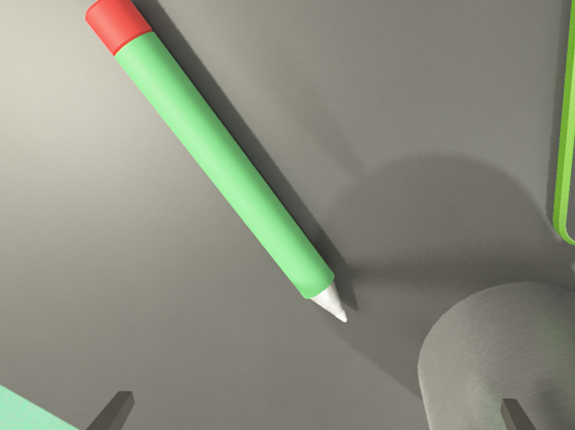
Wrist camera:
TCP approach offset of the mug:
1.6 cm
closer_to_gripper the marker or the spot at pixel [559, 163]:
the marker
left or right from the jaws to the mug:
right
